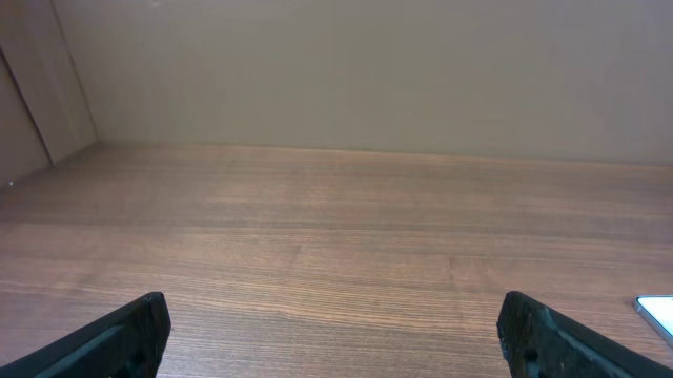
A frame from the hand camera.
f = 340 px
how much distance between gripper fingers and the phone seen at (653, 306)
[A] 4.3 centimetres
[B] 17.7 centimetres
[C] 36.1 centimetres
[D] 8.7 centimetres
[C]
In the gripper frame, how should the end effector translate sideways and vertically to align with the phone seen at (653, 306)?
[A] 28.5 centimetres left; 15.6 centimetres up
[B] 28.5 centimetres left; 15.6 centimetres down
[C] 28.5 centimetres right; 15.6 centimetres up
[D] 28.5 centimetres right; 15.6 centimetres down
[D]
